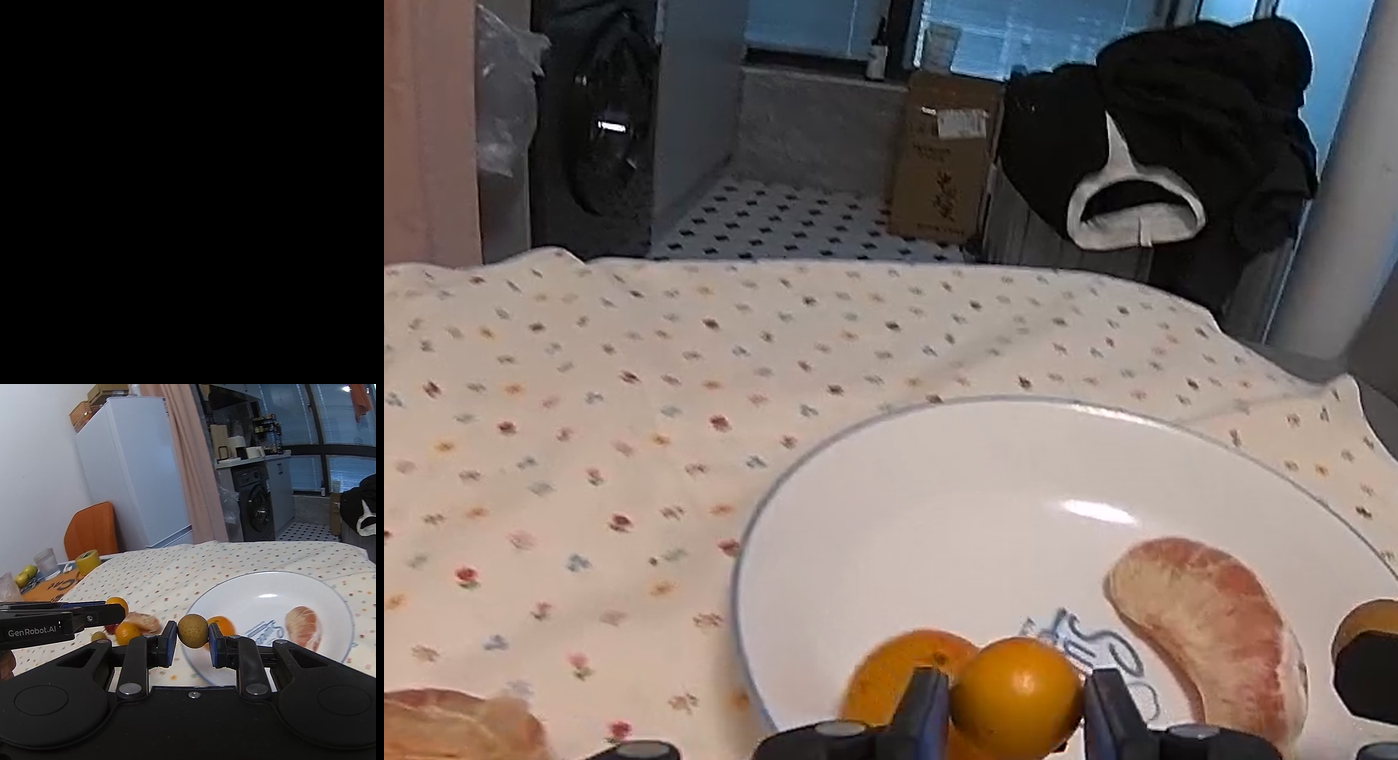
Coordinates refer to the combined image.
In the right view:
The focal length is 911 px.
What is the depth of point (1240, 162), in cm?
109.4
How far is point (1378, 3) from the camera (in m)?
1.074
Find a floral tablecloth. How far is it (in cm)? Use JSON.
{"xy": [419, 454], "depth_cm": 28.7}
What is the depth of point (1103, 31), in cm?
252.0
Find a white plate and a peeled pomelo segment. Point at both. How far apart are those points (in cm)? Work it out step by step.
White plate: pixel (980, 464), depth ≈ 30.9 cm
Peeled pomelo segment: pixel (1214, 636), depth ≈ 27.0 cm
Difference across the image ≈ 9.0 cm
Depth difference = 30.9 - 27.0 = 3.9 cm
Total distance = √(difference across the image² + depth difference²) = √(9.0² + 3.9²) = 9.8 cm
